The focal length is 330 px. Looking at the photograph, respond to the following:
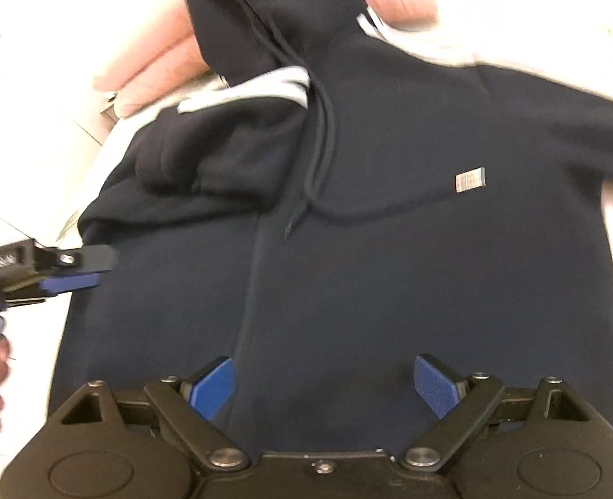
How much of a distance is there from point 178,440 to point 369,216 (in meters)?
0.19

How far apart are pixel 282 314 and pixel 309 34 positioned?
1.051ft

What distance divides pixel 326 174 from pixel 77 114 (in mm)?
1229

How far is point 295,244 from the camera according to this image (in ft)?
0.77

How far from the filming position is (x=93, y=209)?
316mm

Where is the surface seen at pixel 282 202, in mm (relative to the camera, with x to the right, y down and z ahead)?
(-19, -37, 260)

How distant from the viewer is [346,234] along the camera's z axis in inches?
8.73

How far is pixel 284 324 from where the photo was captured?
0.681ft

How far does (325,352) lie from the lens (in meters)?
0.19

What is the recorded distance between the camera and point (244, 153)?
0.833 ft

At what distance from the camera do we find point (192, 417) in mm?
68

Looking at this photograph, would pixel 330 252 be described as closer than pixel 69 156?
Yes

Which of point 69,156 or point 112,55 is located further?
point 69,156

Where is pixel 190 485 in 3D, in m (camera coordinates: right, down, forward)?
(-0.021, 0.040, 0.045)

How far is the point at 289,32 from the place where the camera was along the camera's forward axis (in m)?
0.34

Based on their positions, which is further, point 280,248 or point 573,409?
point 280,248

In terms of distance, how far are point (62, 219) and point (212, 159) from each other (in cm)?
106.7
